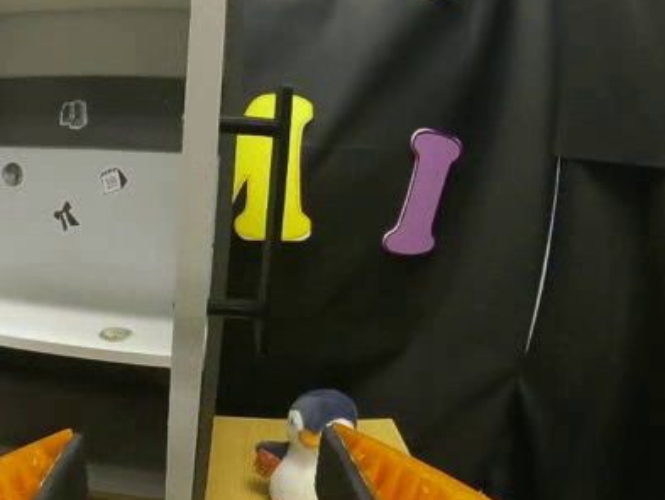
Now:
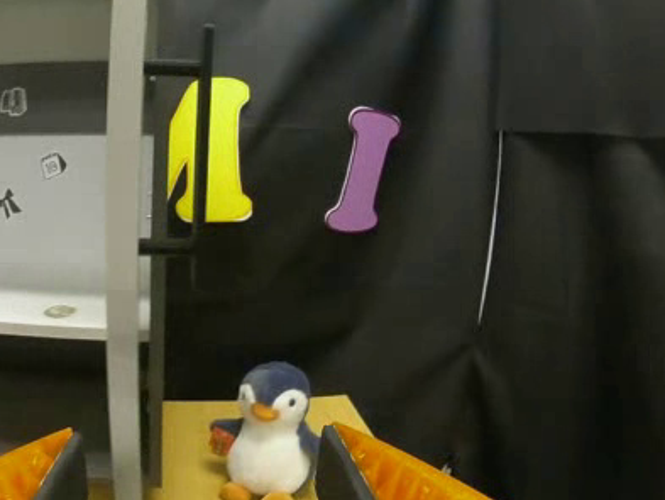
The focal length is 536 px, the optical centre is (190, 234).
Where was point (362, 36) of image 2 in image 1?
[426, 56]
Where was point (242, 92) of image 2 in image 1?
[306, 110]
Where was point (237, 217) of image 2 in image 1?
[296, 237]
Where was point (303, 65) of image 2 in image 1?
[367, 84]
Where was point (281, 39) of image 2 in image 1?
[346, 57]
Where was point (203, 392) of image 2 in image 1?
[250, 409]
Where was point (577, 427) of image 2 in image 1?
[612, 460]
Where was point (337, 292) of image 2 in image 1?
[390, 315]
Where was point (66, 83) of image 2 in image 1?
[128, 98]
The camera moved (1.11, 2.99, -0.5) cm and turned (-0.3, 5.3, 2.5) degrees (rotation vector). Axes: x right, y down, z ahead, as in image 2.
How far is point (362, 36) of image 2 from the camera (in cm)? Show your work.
In image 1: (426, 56)
Lens distortion: too large to triangulate
Depth by eye ≈ 99.9 cm
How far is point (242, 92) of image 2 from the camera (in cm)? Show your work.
In image 1: (306, 110)
Lens distortion: too large to triangulate
Depth by eye ≈ 99.7 cm
